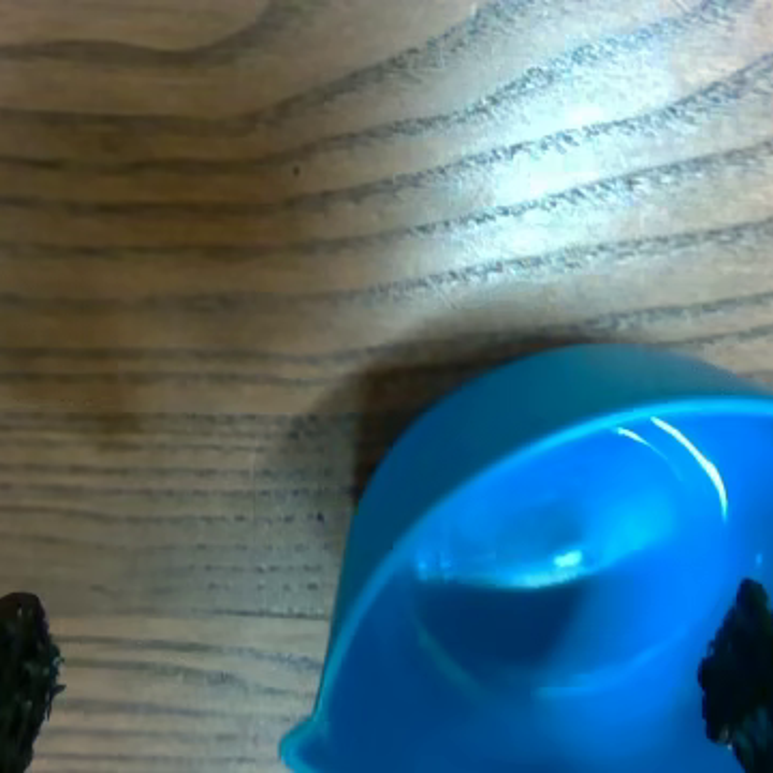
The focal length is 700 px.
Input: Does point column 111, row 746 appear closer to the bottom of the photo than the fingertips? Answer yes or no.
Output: Yes.
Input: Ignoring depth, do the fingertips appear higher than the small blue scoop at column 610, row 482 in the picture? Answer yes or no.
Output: No.
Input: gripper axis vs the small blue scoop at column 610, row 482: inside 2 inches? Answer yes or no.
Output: yes
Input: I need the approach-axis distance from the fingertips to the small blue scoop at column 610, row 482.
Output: 1.2 inches from the fingertips.
